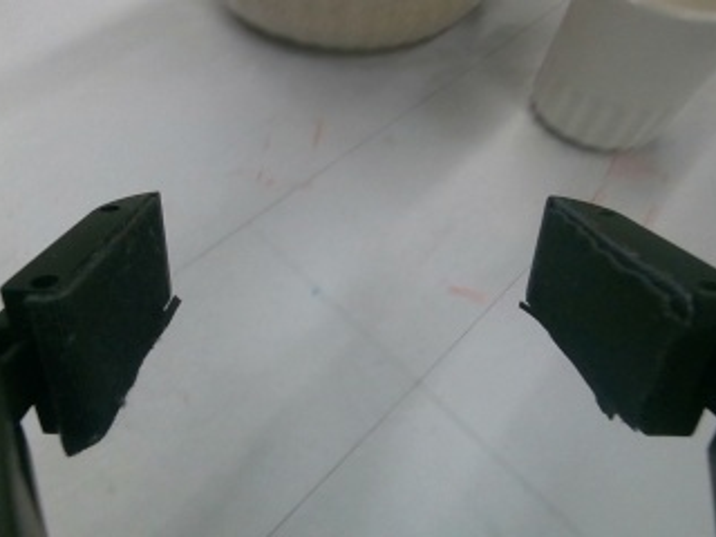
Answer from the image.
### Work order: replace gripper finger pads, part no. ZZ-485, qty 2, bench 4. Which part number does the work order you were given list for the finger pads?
The work order lists part number ZZ-485.

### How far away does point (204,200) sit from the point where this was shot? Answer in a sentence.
The depth of point (204,200) is 203 millimetres.

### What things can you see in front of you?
A white ribbed cup-like container and the base of a pale, rounded object, on a white surface with thin lines and reddish marks.

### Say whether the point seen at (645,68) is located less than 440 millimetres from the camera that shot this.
Yep

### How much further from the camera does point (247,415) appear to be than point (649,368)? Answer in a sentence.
Depth-wise, point (247,415) exceeds point (649,368) by 80 millimetres.

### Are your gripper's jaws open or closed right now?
Open

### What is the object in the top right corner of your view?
A white cup-like container with a ribbed base

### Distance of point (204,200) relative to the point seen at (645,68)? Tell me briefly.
Straight-line distance, the point seen at (645,68) to point (204,200): 181 millimetres.

